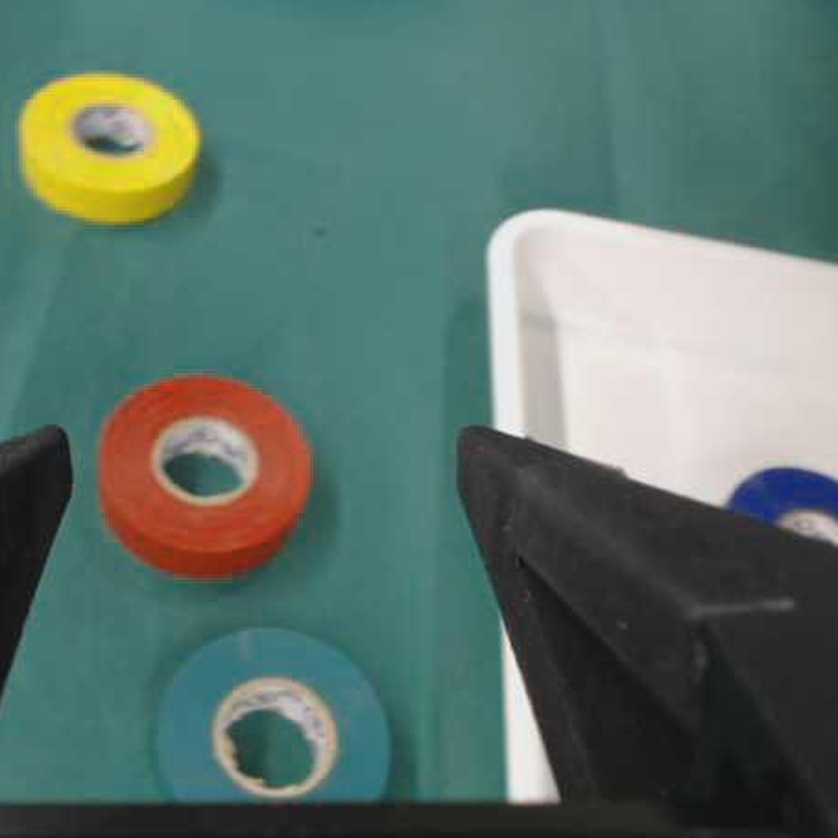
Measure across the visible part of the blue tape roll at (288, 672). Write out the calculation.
Real size ≈ 6.7 cm
Edges: (159, 716), (382, 713)
Size in the image = √((382 − 159)² + (716 − 713)²) = 223 px
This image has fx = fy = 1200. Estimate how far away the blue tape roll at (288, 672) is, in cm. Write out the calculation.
Distance = focal length × real size / size in the image = 1200 × 6.7 / 223 = 36.1 cm
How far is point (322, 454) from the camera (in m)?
0.431
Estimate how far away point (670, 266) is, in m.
0.473
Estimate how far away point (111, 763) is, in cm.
35.2
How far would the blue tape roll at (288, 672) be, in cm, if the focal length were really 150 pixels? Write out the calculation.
Distance = focal length × real size / size in the image = 150 × 6.7 / 223 = 4.5 cm
